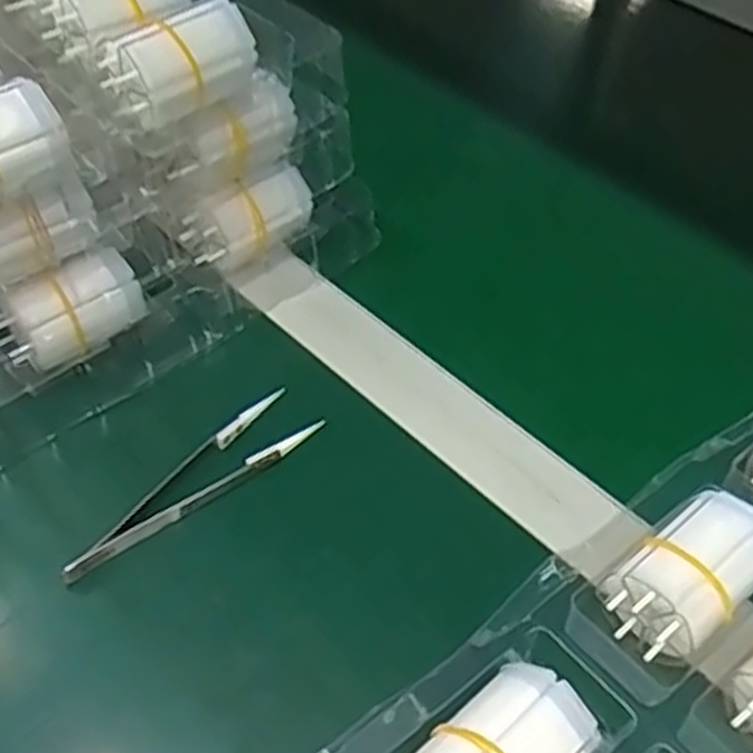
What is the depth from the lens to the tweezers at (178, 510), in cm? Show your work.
Edge pixels: (65, 583), (324, 420)
Actual size parallel to the image plane ≈ 12.8 cm
Apparent size = sqrt((324 - 65)^2 + (583 - 420)^2) = 306 px
Focal length ≈ 870 px
Distance from the camera = focal length * actual size / apparent size = 870 * 12.8 / 306 = 36.4 cm
